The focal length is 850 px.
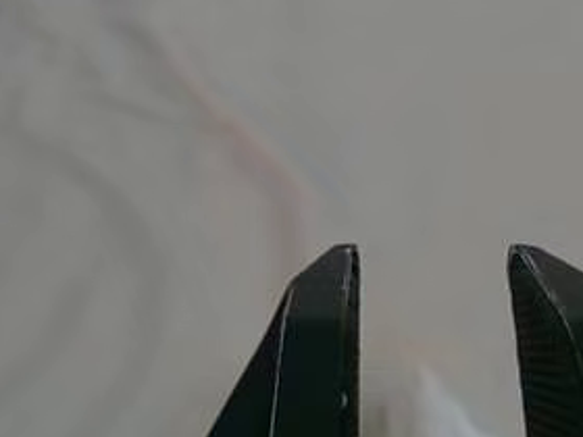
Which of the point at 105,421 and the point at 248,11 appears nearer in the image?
the point at 105,421

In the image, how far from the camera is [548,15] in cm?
43.5

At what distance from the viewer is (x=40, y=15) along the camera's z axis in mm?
473

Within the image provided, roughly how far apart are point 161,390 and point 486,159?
0.586 feet

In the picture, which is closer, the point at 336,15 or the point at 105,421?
the point at 105,421

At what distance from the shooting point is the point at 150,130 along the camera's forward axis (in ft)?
1.40

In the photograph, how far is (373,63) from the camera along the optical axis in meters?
0.43

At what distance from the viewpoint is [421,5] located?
17.65 inches

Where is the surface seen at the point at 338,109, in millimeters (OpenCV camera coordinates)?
(24, -54, 419)

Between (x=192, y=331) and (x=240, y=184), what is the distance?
0.245ft

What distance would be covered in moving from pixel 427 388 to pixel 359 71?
0.17 metres

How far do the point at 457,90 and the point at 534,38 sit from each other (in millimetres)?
54

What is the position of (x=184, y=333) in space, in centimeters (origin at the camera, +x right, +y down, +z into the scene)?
(-4.5, 4.9, 37.2)

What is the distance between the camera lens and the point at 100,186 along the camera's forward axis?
0.41 meters

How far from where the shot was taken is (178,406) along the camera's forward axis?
357 millimetres

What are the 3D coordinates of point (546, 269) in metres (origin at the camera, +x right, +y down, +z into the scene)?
(0.032, 0.006, 0.104)

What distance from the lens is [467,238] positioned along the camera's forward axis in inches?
14.77

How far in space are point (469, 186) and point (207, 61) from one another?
0.15 m

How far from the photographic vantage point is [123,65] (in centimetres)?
44.9

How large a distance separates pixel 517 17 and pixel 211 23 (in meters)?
0.16
